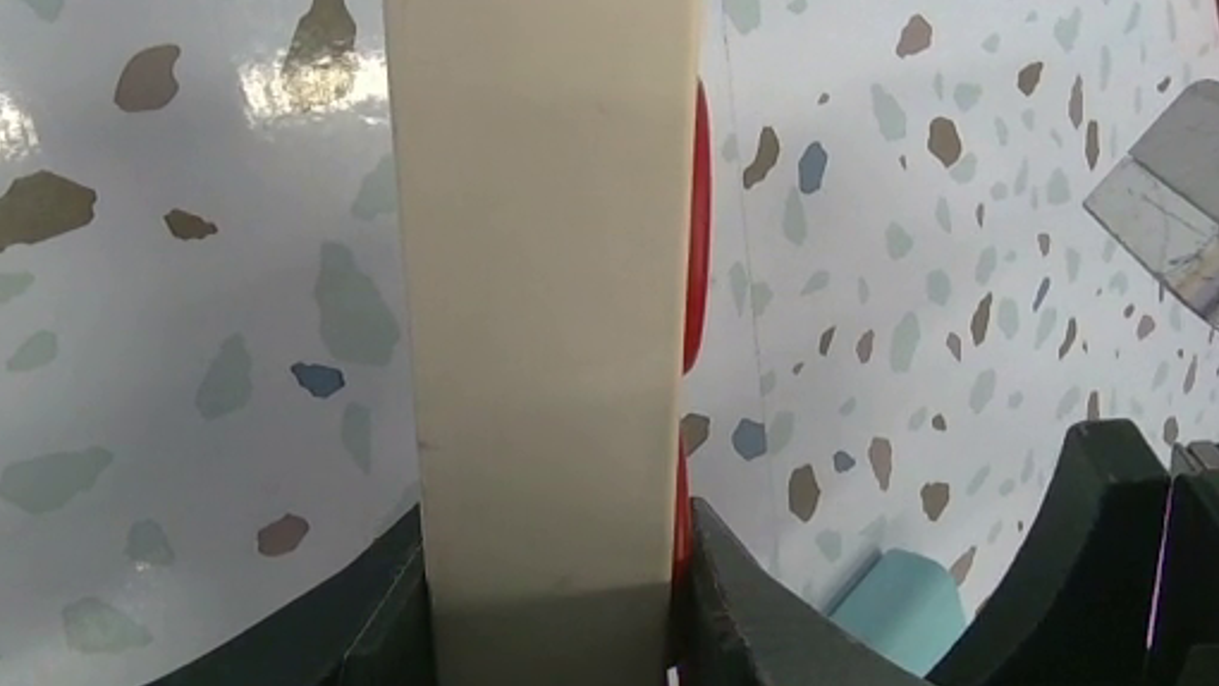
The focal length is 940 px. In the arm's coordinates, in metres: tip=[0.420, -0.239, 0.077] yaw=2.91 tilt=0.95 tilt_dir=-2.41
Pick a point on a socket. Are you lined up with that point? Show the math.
Socket: pixel (548, 254)
Where the gripper would land if lowered straight down: (391, 443)
Offset right in the image ≈ -0.032 m, after correcting for the viewing angle (in raw pixels, the point is right of the landing spot)
Offset up in the image ≈ 0.041 m
Image right, in the arm's axes = (cos(yaw), sin(yaw)) = (cos(2.91), sin(2.91)) = (-0.973, 0.230)
Image up, in the arm's axes = (-sin(yaw), cos(yaw)) = (-0.230, -0.973)
Move = offset right * image right + offset up * image up = -0.032 * (-0.973, 0.230) + 0.041 * (-0.230, -0.973) = (0.022, -0.047) m
New position = tip + move = (0.420, -0.239) + (0.022, -0.047) = (0.442, -0.286) m
Length of the move = sqrt(0.022^2 + (-0.047)^2) = 0.052 m
Lined up (within 0.02 m)? 0.052 >= 0.02, so no
